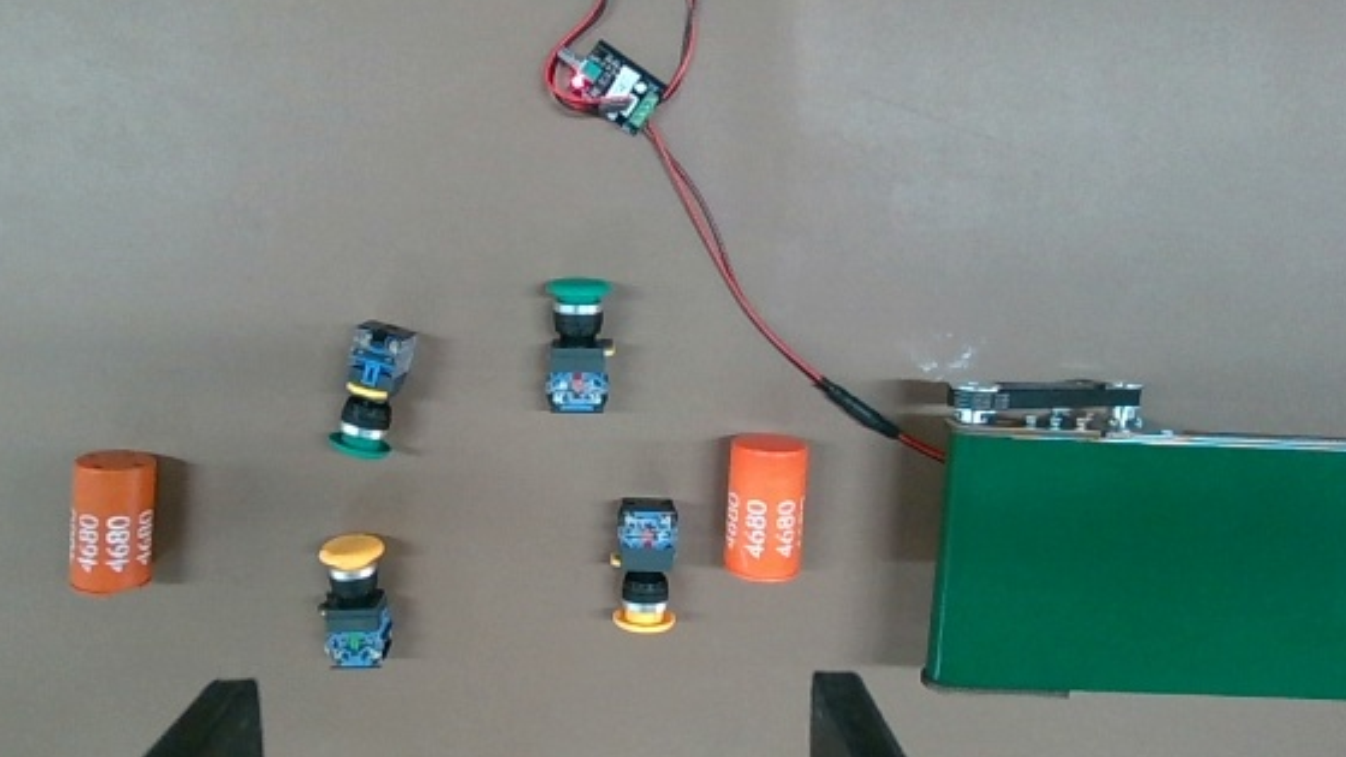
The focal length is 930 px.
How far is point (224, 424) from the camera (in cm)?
58.7
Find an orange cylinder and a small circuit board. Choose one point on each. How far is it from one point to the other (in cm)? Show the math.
Orange cylinder: at (767, 465), depth ~ 54.4 cm
Small circuit board: at (611, 80), depth ~ 54.4 cm
Difference across the image ~ 24.2 cm
Depth difference = 54.4 - 54.4 = 0.0 cm
Distance = sqrt(difference across the image**2 + depth difference**2) = sqrt(24.2**2 + 0.0**2) = 24.2 cm
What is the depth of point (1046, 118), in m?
0.556
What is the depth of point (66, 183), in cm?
56.4
